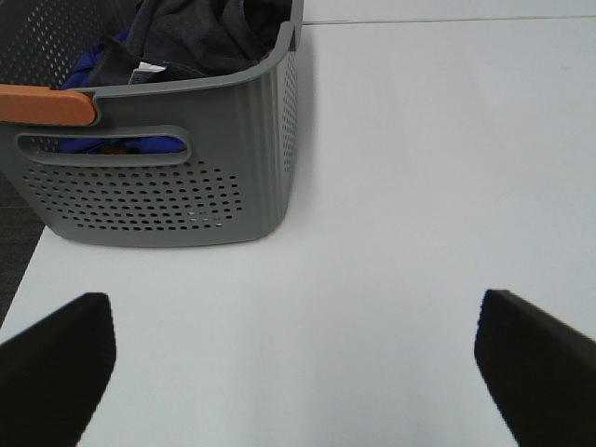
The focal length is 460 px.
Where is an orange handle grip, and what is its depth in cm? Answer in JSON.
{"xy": [47, 104], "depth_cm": 28.6}
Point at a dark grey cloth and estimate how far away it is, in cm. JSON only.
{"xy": [200, 32], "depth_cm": 49.6}
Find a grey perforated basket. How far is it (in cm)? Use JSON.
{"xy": [159, 178], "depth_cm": 35.2}
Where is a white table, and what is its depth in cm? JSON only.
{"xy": [419, 186], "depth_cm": 47.6}
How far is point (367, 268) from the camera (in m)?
0.416
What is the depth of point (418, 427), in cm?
33.0
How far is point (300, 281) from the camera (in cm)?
40.9
